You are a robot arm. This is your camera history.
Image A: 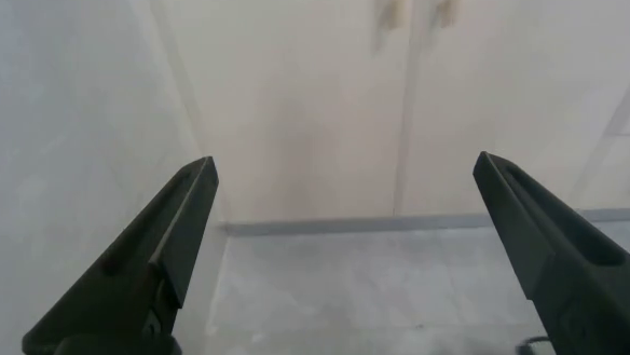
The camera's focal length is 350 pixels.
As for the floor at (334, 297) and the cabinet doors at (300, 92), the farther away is the floor.
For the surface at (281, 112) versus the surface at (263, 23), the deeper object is the surface at (281, 112).
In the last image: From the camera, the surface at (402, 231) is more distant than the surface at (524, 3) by 38.8 centimeters.
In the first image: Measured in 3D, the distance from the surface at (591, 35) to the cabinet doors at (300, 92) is 44.5 centimeters.
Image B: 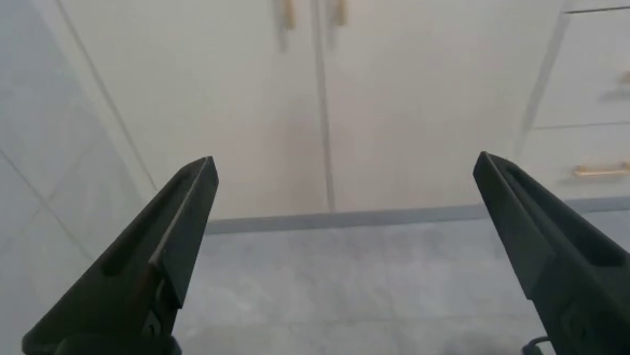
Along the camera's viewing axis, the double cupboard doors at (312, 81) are 58.8 centimeters out.
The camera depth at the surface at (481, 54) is 56.1 centimeters.
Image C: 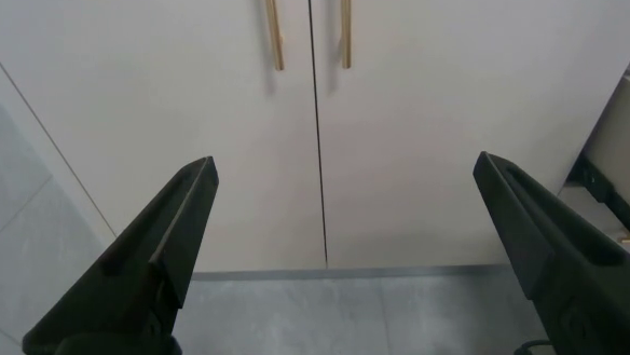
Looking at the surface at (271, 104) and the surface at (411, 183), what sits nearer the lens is the surface at (271, 104).
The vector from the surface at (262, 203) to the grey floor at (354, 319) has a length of 33.3 centimeters.
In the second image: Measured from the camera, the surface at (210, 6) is 51.0 centimeters away.
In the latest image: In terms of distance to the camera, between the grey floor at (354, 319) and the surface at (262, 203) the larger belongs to the grey floor at (354, 319).
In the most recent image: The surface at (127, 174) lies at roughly 51.3 centimeters from the camera.
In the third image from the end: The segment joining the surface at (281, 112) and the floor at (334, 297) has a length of 41.8 centimeters.
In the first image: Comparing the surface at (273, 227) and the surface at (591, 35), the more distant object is the surface at (273, 227).
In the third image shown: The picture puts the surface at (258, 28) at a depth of 37.3 centimeters.
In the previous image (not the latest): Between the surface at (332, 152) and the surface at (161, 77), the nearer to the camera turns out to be the surface at (161, 77).
